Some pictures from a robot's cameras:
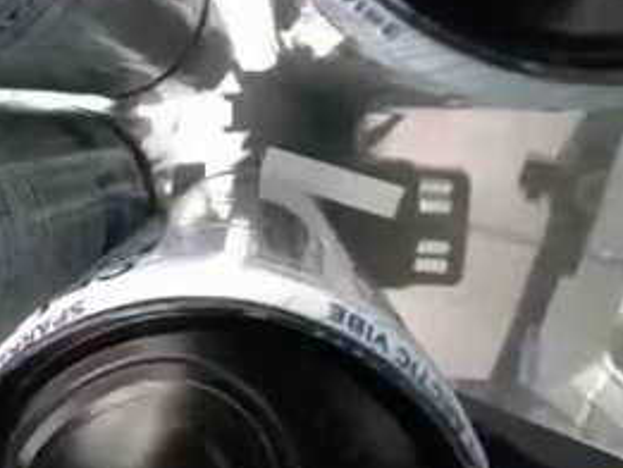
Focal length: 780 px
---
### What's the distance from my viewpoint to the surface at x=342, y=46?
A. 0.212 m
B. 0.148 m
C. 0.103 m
A

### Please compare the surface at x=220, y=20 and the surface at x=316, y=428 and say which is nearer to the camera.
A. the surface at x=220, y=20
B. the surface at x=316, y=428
B

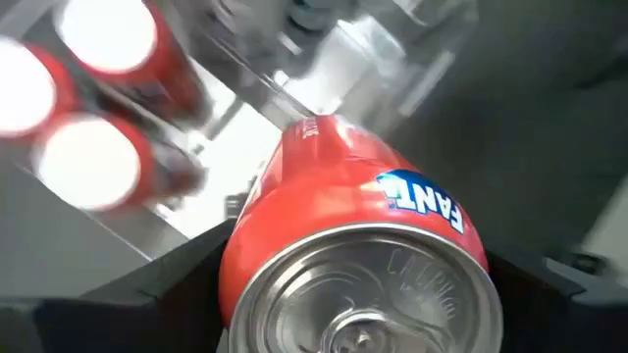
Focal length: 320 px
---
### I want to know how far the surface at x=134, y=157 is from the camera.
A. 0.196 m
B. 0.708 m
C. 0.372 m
A

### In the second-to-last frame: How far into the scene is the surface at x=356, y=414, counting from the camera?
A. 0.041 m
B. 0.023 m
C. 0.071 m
C

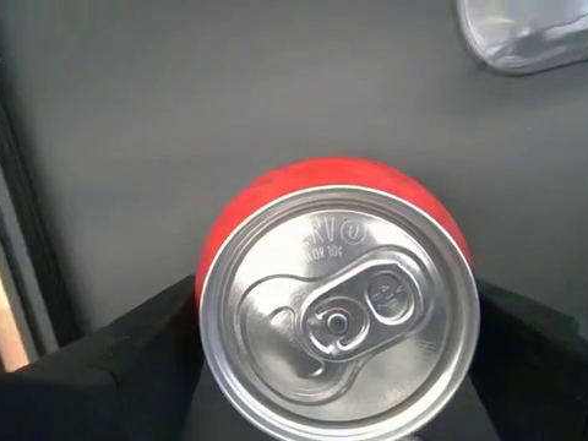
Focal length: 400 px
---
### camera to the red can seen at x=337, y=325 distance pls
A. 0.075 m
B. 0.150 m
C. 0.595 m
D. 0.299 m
A

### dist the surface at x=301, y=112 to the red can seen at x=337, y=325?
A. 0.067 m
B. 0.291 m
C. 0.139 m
C

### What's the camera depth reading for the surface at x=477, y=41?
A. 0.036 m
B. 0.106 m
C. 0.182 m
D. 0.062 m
C

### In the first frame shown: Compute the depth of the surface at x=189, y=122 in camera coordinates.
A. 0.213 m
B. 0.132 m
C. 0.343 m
A

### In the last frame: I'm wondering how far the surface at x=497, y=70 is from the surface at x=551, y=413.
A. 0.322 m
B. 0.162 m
B

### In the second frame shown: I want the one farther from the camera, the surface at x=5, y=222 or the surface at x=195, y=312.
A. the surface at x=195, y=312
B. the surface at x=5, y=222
B

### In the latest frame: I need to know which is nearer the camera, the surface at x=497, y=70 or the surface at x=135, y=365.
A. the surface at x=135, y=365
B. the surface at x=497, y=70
A

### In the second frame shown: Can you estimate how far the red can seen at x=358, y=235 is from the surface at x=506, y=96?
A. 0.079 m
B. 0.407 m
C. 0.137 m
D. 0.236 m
B

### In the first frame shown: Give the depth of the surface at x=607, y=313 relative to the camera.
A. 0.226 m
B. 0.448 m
A

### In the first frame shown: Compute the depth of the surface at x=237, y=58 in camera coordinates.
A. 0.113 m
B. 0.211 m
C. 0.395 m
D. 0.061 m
B

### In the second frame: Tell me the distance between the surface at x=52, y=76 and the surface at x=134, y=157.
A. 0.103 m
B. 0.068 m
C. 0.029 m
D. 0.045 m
B

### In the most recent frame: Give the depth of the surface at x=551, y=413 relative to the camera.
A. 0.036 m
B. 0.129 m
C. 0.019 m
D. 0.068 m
D

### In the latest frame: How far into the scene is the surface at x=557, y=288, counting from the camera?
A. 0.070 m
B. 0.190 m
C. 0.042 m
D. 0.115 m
B

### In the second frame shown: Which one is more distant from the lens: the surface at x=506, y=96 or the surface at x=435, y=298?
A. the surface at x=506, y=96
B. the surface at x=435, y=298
A

